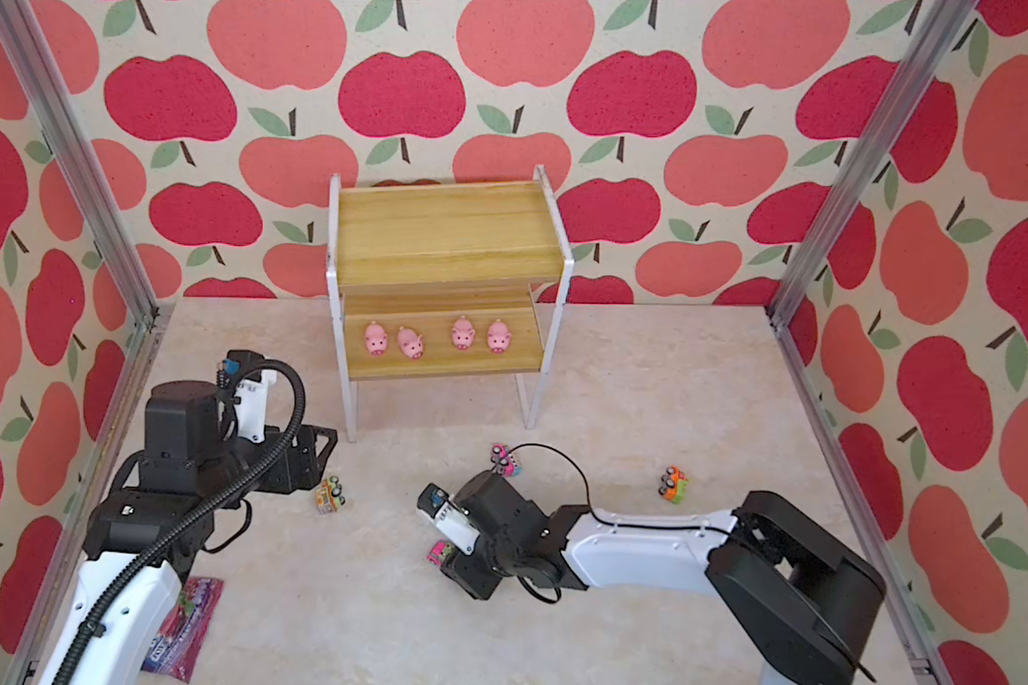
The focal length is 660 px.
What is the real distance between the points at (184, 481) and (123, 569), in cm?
9.5
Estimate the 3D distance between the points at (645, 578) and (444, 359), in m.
0.44
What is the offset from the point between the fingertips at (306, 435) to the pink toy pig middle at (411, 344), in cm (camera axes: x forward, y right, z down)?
16.5, 11.8, -11.2
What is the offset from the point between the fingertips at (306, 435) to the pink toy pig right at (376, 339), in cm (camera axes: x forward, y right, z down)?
17.2, 6.8, -11.9
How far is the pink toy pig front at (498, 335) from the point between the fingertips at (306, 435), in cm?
32.7
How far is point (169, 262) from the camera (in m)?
1.20
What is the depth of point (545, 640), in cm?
85.6
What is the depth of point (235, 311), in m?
1.24
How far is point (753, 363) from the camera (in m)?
1.16
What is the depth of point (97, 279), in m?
1.11
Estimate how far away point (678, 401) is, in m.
1.10
